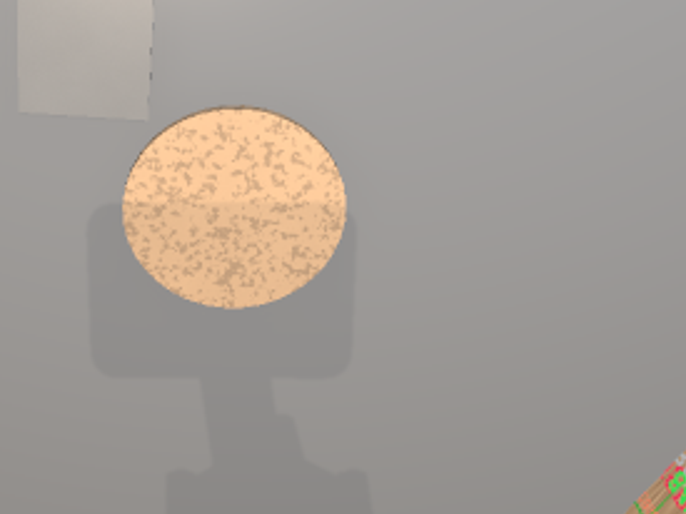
the tile near (83,48) z distance from camera: 347 mm.
the coaster near (233,205) range from camera: 387 mm.
distance the coaster near (233,205) to the tile near (83,48): 84 mm.
